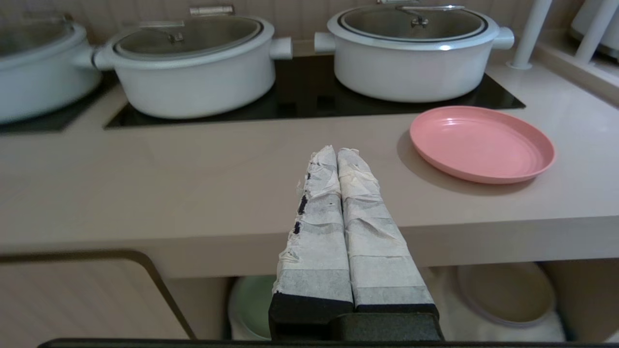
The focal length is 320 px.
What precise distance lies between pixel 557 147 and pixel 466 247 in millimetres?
250

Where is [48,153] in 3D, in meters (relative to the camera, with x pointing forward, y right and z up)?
(0.540, -0.458, 0.043)

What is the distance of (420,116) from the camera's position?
52.4cm

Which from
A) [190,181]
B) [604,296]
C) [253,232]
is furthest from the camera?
[604,296]

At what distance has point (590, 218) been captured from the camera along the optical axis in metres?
0.38

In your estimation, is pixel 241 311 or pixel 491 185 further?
pixel 241 311

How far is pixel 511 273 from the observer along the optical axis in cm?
76.2

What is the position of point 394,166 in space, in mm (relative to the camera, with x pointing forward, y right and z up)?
(465, 123, 19)

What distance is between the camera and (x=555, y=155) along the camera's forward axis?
0.42 metres

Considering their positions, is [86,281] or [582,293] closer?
[86,281]

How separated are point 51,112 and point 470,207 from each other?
824mm

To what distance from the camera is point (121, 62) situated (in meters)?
0.54

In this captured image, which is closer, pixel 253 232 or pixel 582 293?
pixel 253 232

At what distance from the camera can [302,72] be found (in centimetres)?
75.1

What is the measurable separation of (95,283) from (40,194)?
163mm

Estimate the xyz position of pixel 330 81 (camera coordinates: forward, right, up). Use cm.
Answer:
(70.3, 4.2, 21.7)

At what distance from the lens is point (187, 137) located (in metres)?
0.55

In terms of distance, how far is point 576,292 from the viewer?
0.68 metres

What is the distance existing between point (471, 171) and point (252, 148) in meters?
0.34

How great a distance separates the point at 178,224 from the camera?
39.7 cm

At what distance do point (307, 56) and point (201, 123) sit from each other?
0.38 m

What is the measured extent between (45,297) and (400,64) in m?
0.67

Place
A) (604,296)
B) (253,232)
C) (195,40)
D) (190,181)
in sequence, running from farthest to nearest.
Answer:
(195,40), (604,296), (190,181), (253,232)
